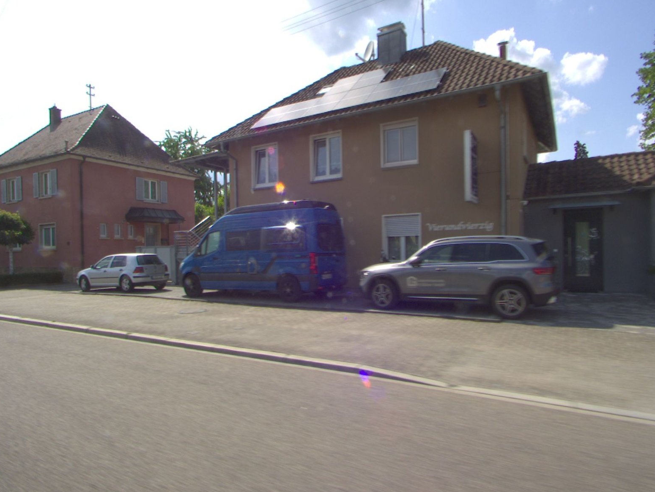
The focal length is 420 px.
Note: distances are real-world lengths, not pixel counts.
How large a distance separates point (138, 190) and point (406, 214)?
762 inches

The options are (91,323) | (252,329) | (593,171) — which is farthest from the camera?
(593,171)

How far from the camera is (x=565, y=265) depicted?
1233 cm

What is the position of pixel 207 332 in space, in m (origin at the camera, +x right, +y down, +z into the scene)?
(-2.33, 1.61, 7.94)

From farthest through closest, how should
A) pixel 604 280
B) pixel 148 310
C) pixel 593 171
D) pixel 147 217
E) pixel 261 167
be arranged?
pixel 147 217
pixel 261 167
pixel 593 171
pixel 604 280
pixel 148 310

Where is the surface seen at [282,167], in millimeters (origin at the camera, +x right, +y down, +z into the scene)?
(-1675, -2815, 15415)

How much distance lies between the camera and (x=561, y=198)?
39.5 ft

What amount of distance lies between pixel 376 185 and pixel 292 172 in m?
3.39

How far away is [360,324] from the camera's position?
8611mm

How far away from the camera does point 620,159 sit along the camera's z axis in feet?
42.6

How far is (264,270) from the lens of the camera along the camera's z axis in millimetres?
12135

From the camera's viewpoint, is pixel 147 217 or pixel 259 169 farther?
pixel 147 217

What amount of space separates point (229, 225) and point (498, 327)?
8281mm

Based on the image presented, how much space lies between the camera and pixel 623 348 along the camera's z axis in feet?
21.5

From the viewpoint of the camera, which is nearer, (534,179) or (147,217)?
(534,179)

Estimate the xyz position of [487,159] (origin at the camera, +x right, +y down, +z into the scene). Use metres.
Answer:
(4.50, -2.33, 11.87)

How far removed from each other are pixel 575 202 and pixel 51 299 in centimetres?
1664

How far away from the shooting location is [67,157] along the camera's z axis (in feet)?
73.8

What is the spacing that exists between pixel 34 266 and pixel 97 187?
6084 mm

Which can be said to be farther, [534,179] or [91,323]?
[534,179]

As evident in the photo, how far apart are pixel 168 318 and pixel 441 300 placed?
6.36 metres

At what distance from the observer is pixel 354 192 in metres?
14.0

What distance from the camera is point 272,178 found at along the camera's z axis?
708 inches
